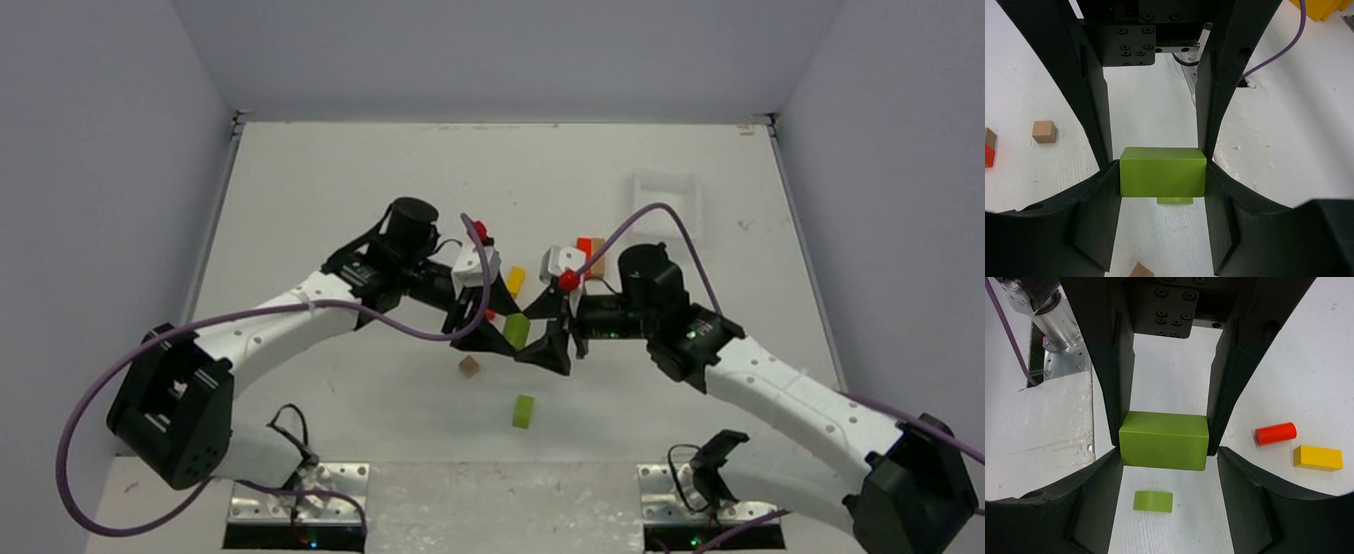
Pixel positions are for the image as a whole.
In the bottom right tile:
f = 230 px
In the direction the gripper is pointing, how far off is the yellow bar @ (1318, 457)?
=> 0.067 m.
In gripper-forward terms, how far away is the red cylinder @ (1275, 433) from the tips?
=> 0.105 m.
How much lateral travel brings the tool tip in line with the red cylinder @ (1275, 433)?
=> Right by 0.143 m.
How far across, left or right, is the yellow bar @ (1318, 457) from the jaws?
=> Right by 0.189 m.
